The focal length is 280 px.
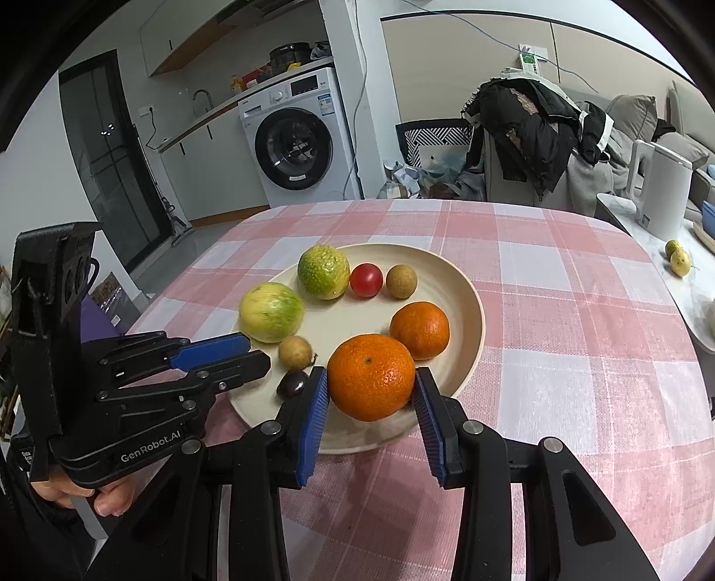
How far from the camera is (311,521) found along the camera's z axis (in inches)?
4.40

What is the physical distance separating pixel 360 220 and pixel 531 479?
37.6 centimetres

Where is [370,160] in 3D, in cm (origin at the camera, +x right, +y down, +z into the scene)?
(0.9, -77.2, 128.0)

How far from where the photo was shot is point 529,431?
0.440ft

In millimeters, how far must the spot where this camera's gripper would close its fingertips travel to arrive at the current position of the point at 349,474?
56

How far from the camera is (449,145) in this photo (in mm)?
1493

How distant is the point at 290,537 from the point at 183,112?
3006 millimetres

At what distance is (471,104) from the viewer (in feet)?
2.79

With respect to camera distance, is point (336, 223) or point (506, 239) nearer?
point (506, 239)

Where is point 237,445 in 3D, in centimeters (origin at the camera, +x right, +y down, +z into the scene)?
(-3.8, 4.0, 6.6)

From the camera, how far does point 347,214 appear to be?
1.335 feet

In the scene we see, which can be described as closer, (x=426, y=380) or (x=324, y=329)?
(x=426, y=380)

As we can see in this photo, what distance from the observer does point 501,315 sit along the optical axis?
0.20 metres

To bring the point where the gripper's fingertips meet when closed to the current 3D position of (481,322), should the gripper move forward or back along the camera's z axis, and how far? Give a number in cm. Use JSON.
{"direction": "forward", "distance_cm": 4.1}

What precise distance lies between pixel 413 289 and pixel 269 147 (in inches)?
56.08

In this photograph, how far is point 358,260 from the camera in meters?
0.28

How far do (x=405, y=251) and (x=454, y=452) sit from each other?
0.702 ft

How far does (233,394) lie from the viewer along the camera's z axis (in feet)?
0.53

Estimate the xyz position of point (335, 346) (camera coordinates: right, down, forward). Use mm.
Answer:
(-26, 30, 212)

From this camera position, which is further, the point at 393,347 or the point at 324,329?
the point at 324,329

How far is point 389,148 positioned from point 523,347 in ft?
5.01

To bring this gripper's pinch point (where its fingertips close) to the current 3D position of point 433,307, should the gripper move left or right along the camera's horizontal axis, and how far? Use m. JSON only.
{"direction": "right", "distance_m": 0.039}

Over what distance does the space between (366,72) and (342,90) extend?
154mm

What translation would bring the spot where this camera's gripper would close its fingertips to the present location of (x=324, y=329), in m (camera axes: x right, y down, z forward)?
(-0.039, -0.019, 0.098)

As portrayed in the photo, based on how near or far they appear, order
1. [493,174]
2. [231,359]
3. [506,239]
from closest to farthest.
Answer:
[231,359]
[506,239]
[493,174]

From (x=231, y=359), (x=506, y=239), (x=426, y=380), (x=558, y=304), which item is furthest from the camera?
(x=506, y=239)

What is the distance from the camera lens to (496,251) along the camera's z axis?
0.891ft
